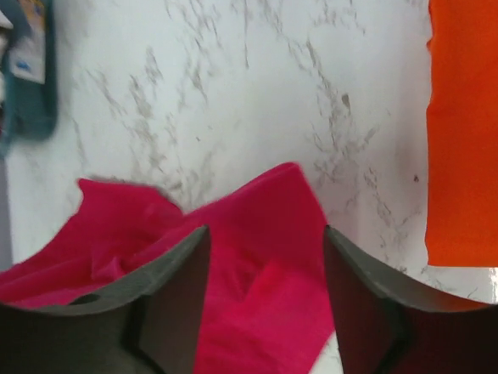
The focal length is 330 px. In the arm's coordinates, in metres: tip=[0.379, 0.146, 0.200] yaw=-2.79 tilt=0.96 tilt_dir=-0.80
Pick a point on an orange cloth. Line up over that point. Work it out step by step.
Orange cloth: pixel (485, 109)
Going straight down, the gripper lands at: (367, 209)
Gap right in the image ≈ 0.090 m
Gap up in the image ≈ 0.072 m
Image right, in the arm's axes = (cos(yaw), sin(yaw)) = (cos(-2.79), sin(-2.79)) = (-0.939, -0.344)
Image up, in the arm's axes = (-sin(yaw), cos(yaw)) = (0.344, -0.939)
Move = gap right * image right + gap up * image up = 0.090 * (-0.939, -0.344) + 0.072 * (0.344, -0.939) = (-0.060, -0.099) m
New position = tip + move = (0.379, 0.146) + (-0.060, -0.099) = (0.319, 0.047) m
Distance to move = sqrt((-0.060)^2 + (-0.099)^2) = 0.116 m
Lined up to begin with (within 0.02 m)? 0.116 >= 0.02, so no
